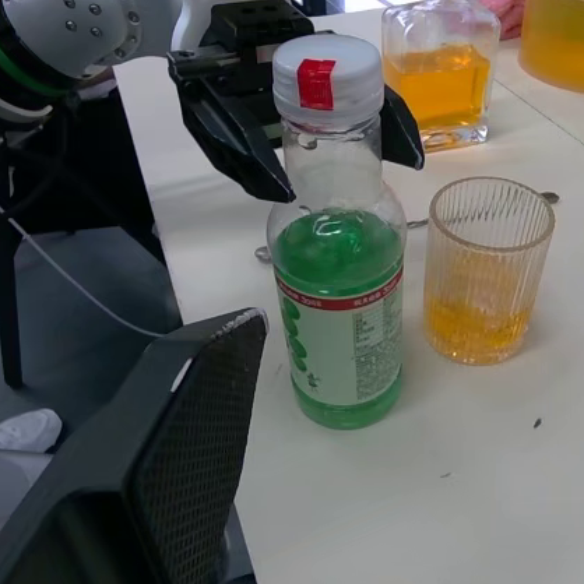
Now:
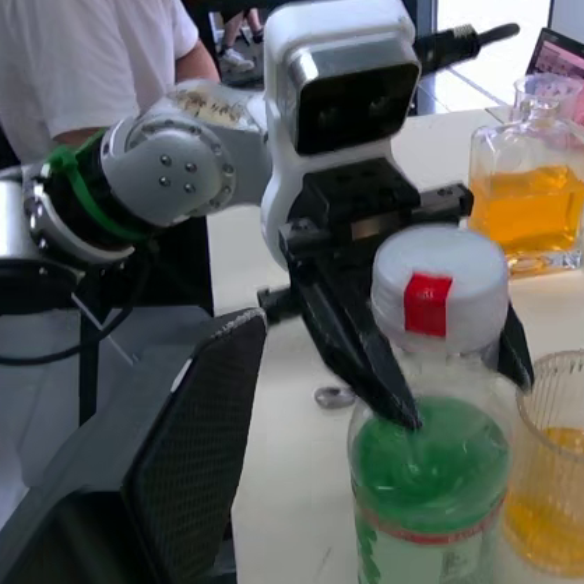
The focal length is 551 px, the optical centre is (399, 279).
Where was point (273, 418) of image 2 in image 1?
[217, 274]
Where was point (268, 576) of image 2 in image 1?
hidden
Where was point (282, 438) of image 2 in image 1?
[228, 288]
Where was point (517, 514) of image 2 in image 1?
[437, 319]
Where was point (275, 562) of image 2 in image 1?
hidden
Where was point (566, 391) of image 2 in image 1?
[471, 213]
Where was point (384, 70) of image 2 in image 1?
out of view
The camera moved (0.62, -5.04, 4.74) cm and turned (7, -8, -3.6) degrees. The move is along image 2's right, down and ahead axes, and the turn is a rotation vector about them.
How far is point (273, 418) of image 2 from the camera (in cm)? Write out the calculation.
Match in image 1: (217, 274)
Lens distortion: small
With the camera's turn undone = (217, 274) rotated by (-7, 8, 3.6) degrees = (297, 332)
Parallax in y = 332 − 418 = -86 px
Pixels from centre = 332 − 279 = 53 px
Depth = (focal length × move down − pixels from centre × move ahead) ÷ parallax = (551 × (-5.04) − 53 × 4.74) ÷ (-86) = (-2777.04 − 251.22) ÷ (-86) = -3028.26 ÷ (-86) = 35.2 cm
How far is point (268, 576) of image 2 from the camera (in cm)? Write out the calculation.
Match in image 1: hidden, so can't triangulate
Estimated depth ≈ 26.9 cm
